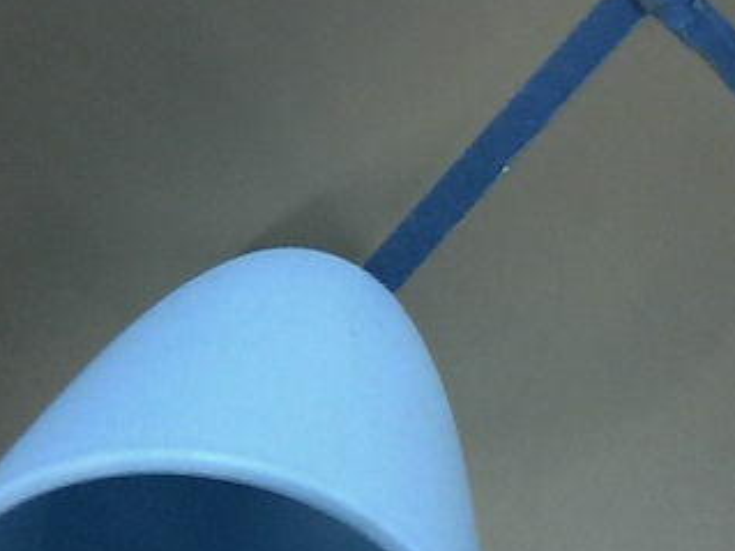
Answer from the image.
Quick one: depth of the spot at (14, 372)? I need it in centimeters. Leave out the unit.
23.8
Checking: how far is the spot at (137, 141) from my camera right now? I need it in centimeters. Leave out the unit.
22.6
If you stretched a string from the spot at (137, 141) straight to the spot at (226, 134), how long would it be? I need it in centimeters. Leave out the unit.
1.9
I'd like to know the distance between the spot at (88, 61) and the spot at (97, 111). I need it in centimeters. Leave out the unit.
1.1
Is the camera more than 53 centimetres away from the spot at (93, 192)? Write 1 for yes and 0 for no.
0
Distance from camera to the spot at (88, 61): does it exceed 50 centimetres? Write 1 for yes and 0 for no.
0
